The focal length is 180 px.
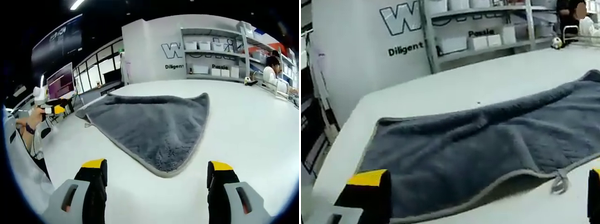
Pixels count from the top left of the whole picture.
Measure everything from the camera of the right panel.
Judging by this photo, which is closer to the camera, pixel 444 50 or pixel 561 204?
pixel 561 204

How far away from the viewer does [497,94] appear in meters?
0.534

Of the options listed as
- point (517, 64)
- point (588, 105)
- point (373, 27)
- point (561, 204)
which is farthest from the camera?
point (373, 27)

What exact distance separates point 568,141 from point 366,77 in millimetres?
2665

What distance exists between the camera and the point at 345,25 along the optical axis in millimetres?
2006

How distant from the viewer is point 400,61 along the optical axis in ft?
8.269

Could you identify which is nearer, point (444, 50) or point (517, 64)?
point (517, 64)

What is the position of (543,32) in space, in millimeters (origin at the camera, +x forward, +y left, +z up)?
(2648, -1643, 1450)

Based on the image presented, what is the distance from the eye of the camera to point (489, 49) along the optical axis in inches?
92.00

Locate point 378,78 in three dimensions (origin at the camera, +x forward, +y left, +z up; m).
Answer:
(2.479, 1.104, 0.472)

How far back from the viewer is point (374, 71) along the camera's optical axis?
7.947 feet

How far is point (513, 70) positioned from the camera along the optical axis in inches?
30.04

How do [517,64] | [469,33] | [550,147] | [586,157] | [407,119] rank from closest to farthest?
1. [586,157]
2. [550,147]
3. [407,119]
4. [517,64]
5. [469,33]

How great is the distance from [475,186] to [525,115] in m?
0.215

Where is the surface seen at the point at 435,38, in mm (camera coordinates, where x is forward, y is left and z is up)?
(2464, 250, 1076)

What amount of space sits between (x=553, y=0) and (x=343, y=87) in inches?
148.41

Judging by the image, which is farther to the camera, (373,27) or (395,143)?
(373,27)

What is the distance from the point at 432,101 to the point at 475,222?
0.468 metres

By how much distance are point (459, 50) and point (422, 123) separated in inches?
87.07

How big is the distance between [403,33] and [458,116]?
2.440 metres

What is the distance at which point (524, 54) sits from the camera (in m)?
1.112

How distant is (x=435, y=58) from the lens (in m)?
2.031

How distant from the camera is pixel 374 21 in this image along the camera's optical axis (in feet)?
7.162
